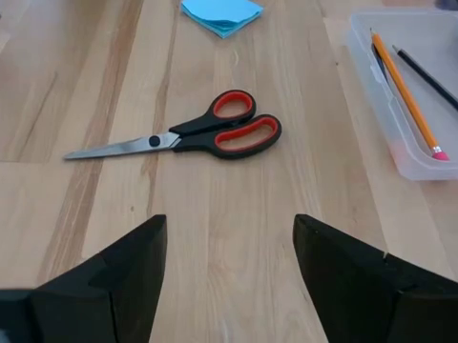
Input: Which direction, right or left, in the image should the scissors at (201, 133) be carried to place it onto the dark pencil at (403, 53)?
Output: right
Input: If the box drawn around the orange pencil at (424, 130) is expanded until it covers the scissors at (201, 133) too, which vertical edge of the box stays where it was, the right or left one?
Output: right
